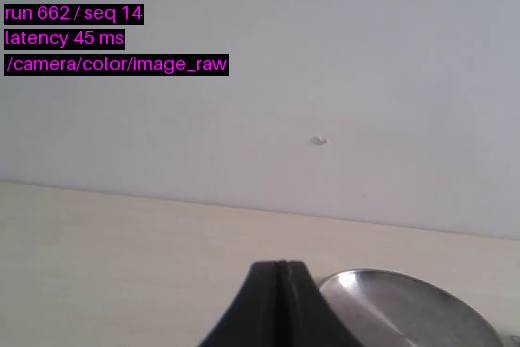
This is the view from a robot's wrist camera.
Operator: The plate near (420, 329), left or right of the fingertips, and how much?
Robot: 15.1 centimeters right
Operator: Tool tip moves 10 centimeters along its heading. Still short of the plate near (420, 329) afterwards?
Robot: yep
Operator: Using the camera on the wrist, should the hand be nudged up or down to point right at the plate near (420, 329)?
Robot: down
